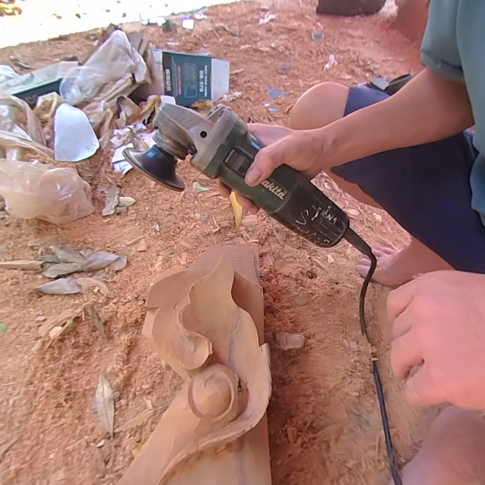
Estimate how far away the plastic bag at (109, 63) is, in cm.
82.9
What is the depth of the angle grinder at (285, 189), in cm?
31.9
